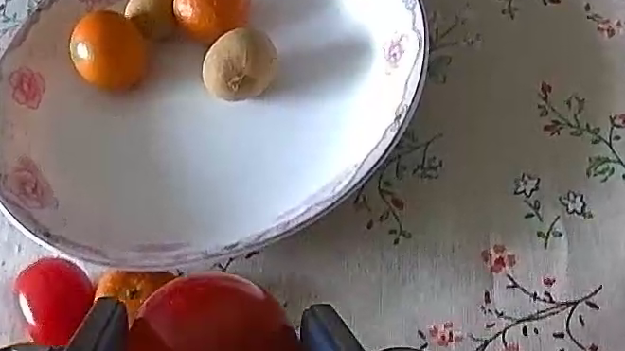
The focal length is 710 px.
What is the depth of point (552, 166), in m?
0.235
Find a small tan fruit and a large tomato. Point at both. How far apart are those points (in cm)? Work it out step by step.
Small tan fruit: at (243, 59), depth ≈ 27.1 cm
Large tomato: at (212, 345), depth ≈ 13.3 cm
Difference in the image plane ≈ 7.5 cm
Depth difference = 27.1 - 13.3 = 13.8 cm
Straight-line distance = √(difference in the image plane² + depth difference²) = √(7.5² + 13.8²) = 15.7 cm
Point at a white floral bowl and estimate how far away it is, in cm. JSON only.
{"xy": [165, 174], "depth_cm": 27.9}
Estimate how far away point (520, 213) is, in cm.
23.0
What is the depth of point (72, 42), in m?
0.302
